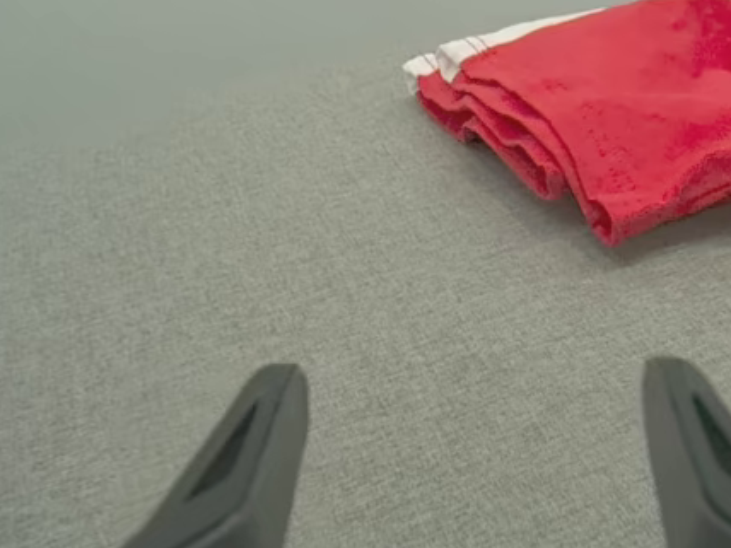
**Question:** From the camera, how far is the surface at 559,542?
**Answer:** 204 mm

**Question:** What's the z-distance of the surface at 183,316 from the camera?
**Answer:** 293 mm

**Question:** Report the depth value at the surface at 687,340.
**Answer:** 251 mm

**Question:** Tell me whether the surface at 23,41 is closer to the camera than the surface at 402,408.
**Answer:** nope

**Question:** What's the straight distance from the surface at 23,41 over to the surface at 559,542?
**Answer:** 681 mm

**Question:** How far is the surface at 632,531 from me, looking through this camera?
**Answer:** 204 mm

